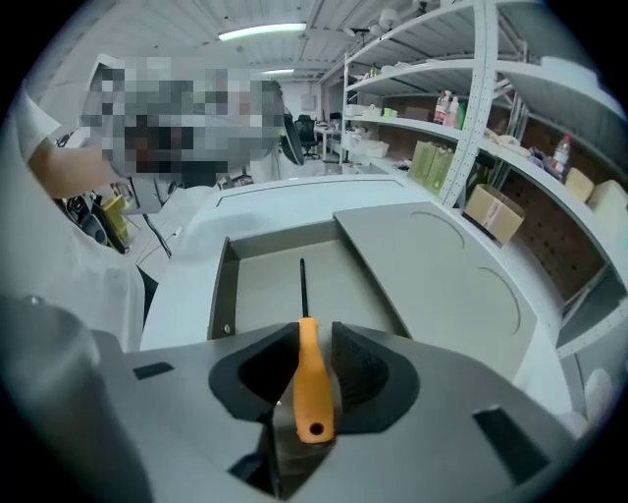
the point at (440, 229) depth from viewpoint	15.8 cm
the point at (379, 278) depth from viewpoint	11.2 cm
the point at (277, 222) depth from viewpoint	23.9 cm
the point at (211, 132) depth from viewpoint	8.0 cm
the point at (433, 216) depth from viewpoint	17.8 cm
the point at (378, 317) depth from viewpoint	13.0 cm
